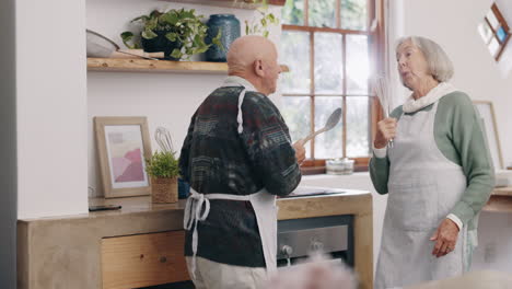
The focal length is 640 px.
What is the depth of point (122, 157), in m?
2.857
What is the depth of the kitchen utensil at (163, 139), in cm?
290.7
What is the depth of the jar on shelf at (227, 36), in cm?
299.8
